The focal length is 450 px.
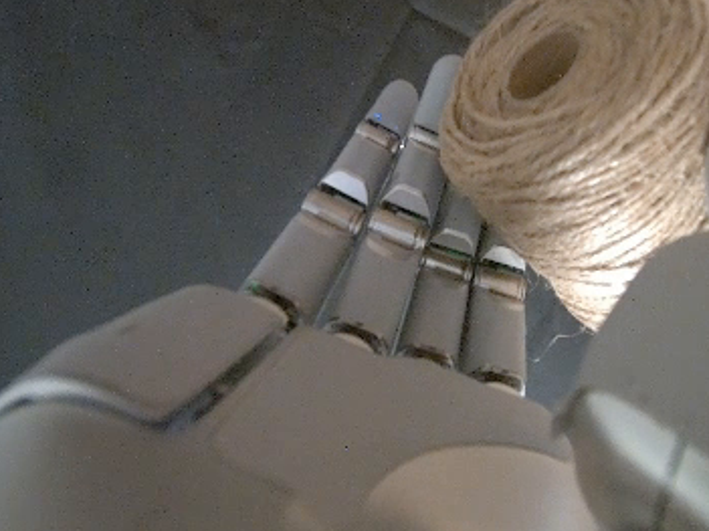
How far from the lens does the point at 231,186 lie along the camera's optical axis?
0.512 m

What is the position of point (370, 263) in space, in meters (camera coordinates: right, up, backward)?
(0.005, 0.001, -0.110)

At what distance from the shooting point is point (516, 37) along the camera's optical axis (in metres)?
0.103

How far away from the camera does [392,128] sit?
0.135 meters

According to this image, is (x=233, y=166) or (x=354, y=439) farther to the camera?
(x=233, y=166)

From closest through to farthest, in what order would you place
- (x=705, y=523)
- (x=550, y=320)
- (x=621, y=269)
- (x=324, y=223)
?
(x=705, y=523) → (x=621, y=269) → (x=324, y=223) → (x=550, y=320)

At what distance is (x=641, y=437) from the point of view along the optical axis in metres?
0.040

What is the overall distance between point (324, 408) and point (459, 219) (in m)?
0.070

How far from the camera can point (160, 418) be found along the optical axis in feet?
0.202

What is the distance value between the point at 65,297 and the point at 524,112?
0.567m

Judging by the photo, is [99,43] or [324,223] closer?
[324,223]

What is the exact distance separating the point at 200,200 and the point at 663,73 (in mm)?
493

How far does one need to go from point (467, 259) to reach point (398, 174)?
29 millimetres

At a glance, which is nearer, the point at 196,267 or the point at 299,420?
the point at 299,420

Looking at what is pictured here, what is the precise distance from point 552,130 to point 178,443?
0.081 meters

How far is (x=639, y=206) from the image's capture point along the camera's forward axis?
0.082 meters

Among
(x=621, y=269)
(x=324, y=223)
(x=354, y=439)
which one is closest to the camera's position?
(x=354, y=439)

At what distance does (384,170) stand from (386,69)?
38.4 centimetres

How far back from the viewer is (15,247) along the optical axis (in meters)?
0.551

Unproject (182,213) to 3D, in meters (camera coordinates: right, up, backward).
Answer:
(-0.172, 0.052, -0.522)

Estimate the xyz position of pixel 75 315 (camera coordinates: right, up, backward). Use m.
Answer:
(-0.283, -0.048, -0.553)

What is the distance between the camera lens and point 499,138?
3.86 inches

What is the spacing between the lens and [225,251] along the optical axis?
0.522m
